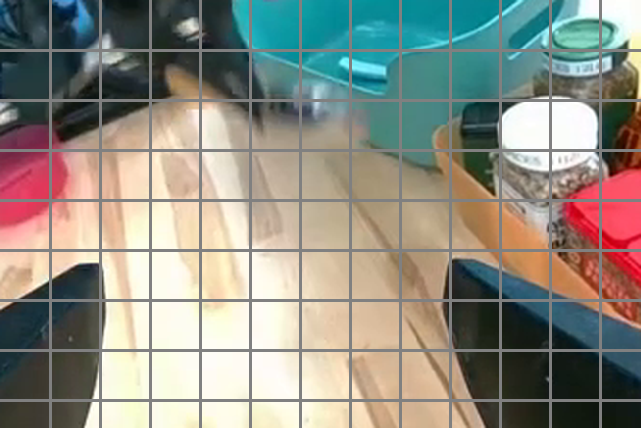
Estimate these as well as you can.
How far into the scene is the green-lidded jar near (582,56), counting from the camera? around 0.342 m
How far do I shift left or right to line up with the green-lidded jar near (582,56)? 0.184 m right
